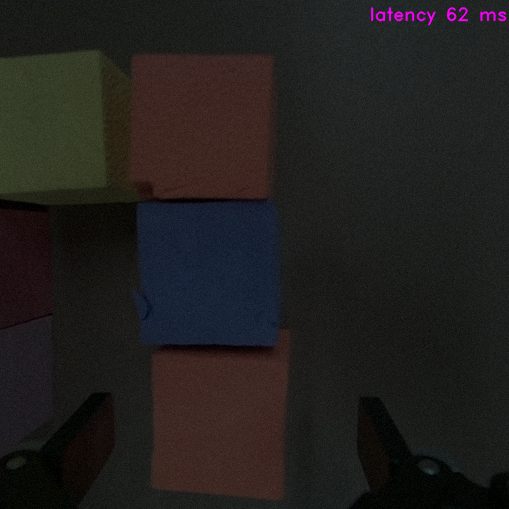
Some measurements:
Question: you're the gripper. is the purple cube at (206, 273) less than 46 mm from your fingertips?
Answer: no

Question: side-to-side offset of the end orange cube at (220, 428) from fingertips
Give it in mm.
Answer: left by 8 mm

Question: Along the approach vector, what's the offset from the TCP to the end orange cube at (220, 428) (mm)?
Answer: about 11 mm

